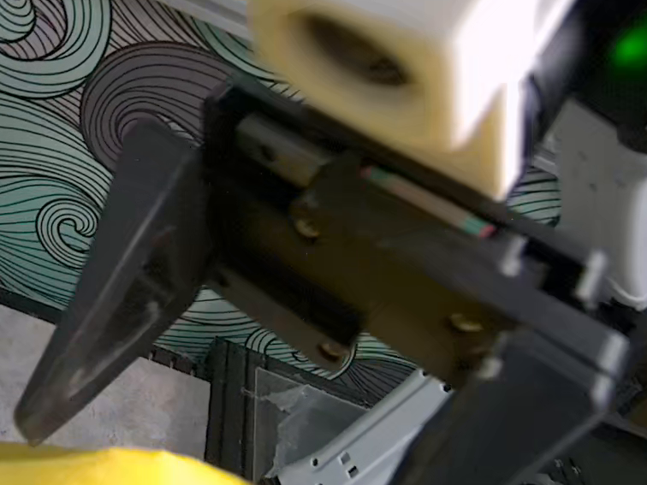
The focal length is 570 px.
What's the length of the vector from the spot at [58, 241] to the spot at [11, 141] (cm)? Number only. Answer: 14.1
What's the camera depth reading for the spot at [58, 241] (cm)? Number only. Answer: 70.2
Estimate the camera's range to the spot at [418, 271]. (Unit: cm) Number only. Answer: 13.6
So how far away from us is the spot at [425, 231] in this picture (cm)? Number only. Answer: 13.9
